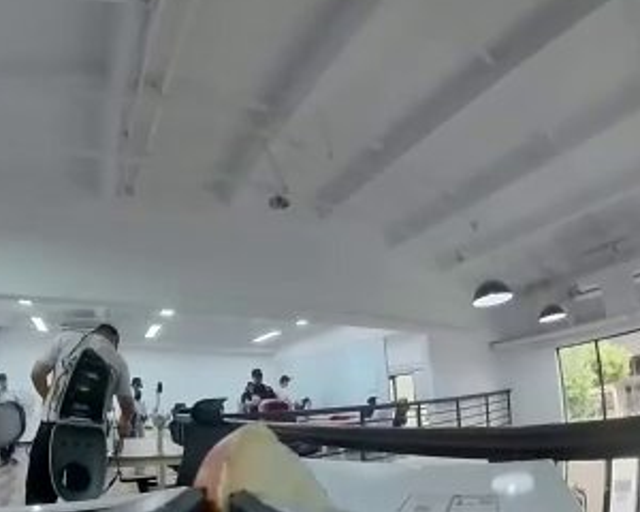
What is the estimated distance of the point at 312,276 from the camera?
15.629 ft

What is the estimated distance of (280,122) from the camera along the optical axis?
309.3 centimetres

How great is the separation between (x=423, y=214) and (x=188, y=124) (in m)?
3.550

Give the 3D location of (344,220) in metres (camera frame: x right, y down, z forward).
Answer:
(0.376, -0.536, 5.153)

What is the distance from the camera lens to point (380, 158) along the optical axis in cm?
398.7

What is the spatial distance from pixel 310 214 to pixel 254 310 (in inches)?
67.23

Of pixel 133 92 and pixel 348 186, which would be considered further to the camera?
pixel 348 186

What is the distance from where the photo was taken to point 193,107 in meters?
2.801

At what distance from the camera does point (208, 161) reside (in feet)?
11.397

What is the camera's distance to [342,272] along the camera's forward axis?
5.100 meters

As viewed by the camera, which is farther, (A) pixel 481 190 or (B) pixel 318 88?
(A) pixel 481 190

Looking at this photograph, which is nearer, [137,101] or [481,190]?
[137,101]

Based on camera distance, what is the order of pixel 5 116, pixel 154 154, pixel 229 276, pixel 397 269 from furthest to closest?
pixel 397 269 → pixel 229 276 → pixel 154 154 → pixel 5 116

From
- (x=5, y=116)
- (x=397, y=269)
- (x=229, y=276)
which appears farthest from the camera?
(x=397, y=269)

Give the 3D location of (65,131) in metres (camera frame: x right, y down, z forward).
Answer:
(-2.253, -1.335, 2.417)

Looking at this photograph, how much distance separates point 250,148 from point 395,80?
156.8 centimetres

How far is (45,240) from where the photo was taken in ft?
8.799

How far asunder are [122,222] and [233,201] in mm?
1423

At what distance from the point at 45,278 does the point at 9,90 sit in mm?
1886

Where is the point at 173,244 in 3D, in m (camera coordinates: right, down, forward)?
(-1.712, -0.195, 3.614)

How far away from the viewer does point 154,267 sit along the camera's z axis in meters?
3.384

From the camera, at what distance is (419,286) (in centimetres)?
604.0

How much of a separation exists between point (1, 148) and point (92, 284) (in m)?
1.762
